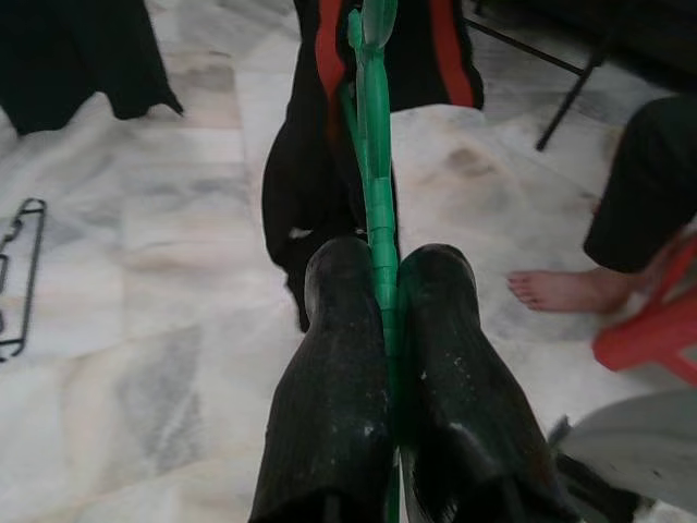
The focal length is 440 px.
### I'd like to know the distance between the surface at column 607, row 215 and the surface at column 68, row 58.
About 100.3 cm.

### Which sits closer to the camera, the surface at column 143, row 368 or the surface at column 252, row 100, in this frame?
The surface at column 143, row 368.

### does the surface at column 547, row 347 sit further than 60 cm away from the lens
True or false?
True.

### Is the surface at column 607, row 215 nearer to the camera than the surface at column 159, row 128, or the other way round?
The surface at column 607, row 215.

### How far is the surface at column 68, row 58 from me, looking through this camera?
About 81.8 cm.

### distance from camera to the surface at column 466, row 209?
About 97.6 cm.

